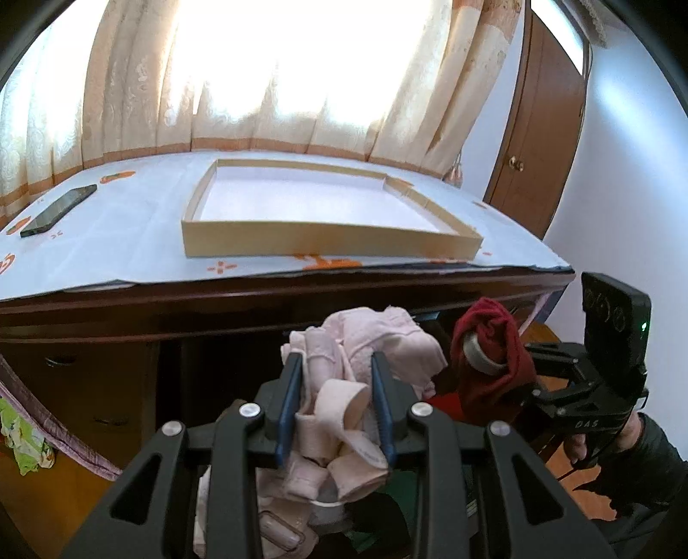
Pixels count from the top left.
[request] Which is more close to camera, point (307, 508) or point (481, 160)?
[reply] Point (307, 508).
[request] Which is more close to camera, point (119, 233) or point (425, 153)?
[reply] Point (119, 233).
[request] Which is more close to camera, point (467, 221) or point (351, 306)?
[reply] Point (351, 306).
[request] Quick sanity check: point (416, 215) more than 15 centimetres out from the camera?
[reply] Yes.
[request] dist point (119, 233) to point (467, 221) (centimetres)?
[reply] Approximately 50.6 centimetres.
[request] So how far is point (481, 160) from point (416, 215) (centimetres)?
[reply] Approximately 80.0 centimetres.
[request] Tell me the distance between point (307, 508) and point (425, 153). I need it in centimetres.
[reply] Approximately 86.8 centimetres.
